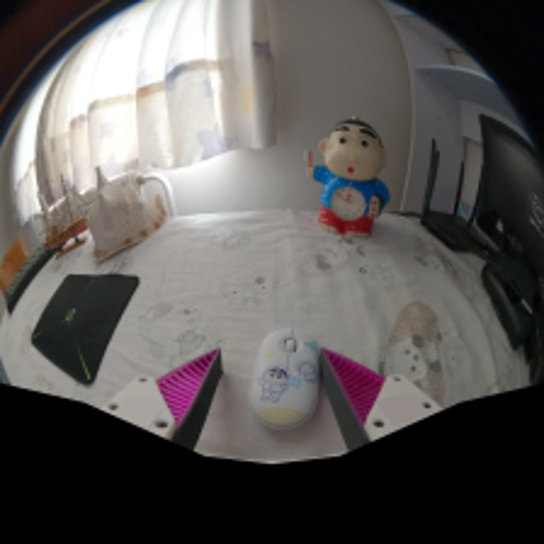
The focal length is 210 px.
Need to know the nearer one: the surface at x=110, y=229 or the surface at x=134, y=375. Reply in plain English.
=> The nearer one is the surface at x=134, y=375.
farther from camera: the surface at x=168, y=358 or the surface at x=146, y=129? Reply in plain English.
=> I think the surface at x=146, y=129.
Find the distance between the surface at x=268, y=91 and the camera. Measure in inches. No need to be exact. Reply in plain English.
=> Depth: 16 in.
